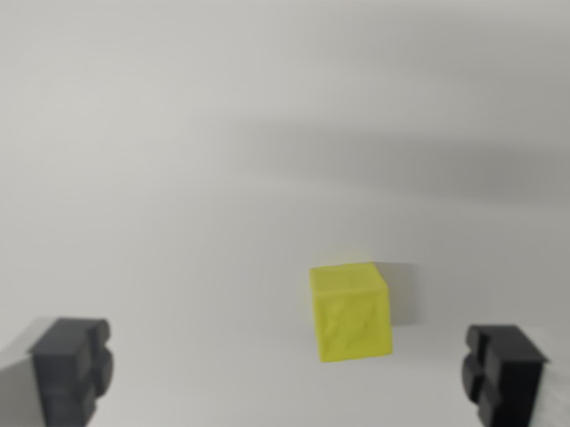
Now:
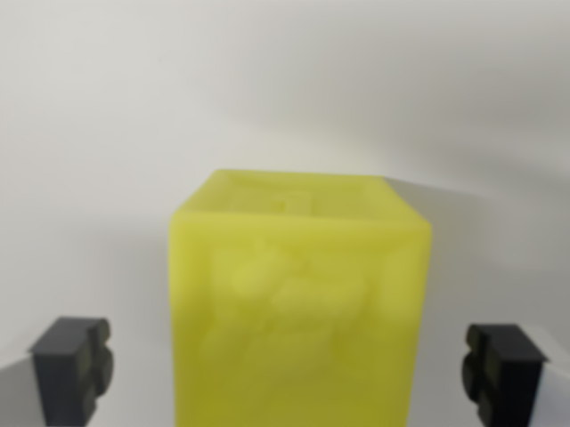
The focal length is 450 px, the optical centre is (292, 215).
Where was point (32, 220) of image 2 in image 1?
[244, 297]
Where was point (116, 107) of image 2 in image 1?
[272, 252]
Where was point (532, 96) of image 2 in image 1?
[421, 225]
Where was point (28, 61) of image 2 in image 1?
[241, 242]
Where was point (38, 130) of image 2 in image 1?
[245, 265]
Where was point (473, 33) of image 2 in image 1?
[395, 208]
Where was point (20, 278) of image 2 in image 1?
[240, 321]
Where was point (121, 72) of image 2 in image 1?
[273, 241]
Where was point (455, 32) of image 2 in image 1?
[389, 209]
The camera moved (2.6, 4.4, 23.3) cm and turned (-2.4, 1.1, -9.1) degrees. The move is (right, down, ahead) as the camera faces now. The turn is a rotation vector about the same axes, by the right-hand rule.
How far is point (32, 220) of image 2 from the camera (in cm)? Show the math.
Match in image 1: (244, 297)
Lens distortion: small
Corrected for the turn = (244, 297) rotated by (2.4, -1.1, 9.1) degrees = (225, 269)
Parallax in x = 225 - 32 = 193 px
Pixels from centre = 225 - 292 = -67 px
Depth = (focal length * move right - pixels from centre * move ahead) / parallax = (450 * 2.6 - (-67) * 23.3) / 193 = (1170 - (-1561.1)) / 193 = 2731.1 / 193 = 14.2 cm
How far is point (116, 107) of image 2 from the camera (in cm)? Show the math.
Match in image 1: (272, 252)
Lens distortion: small
Corrected for the turn = (272, 252) rotated by (2.4, -1.1, 9.1) degrees = (259, 229)
Parallax in x = 259 - 116 = 143 px
Pixels from centre = 259 - 292 = -33 px
Depth = (focal length * move right - pixels from centre * move ahead) / parallax = (450 * 2.6 - (-33) * 23.3) / 143 = (1170 - (-768.9)) / 143 = 1938.9 / 143 = 13.6 cm
